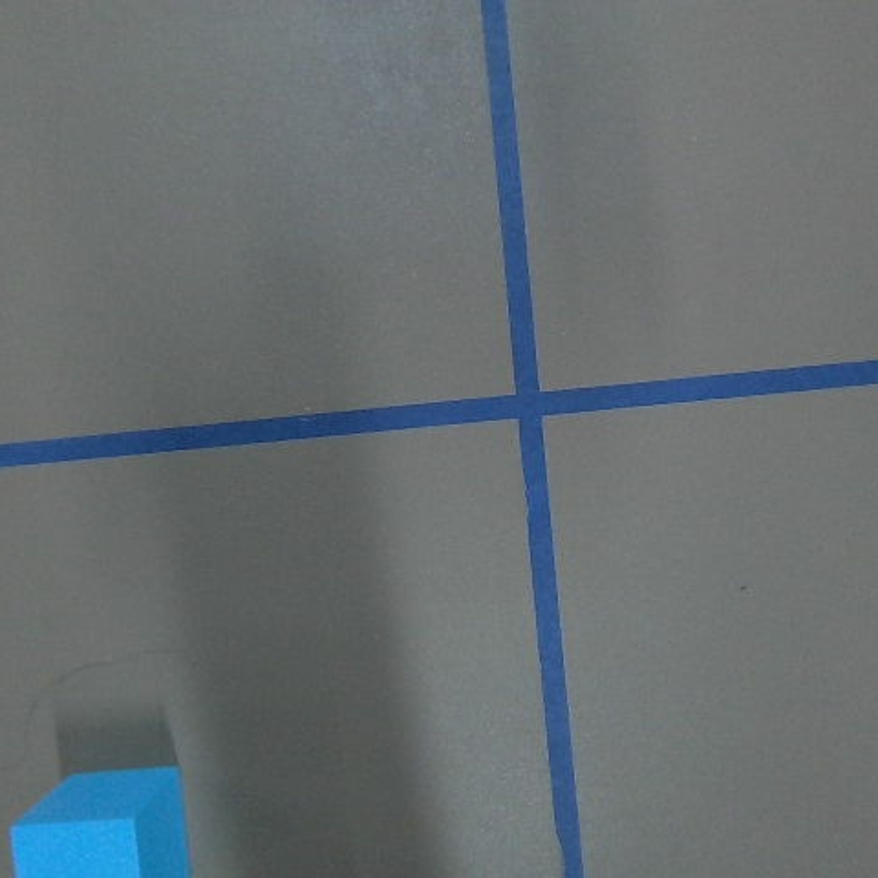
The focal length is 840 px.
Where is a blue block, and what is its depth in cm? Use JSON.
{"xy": [107, 824], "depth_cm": 32.1}
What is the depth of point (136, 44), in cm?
36.8
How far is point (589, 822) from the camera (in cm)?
36.5
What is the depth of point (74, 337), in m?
0.370
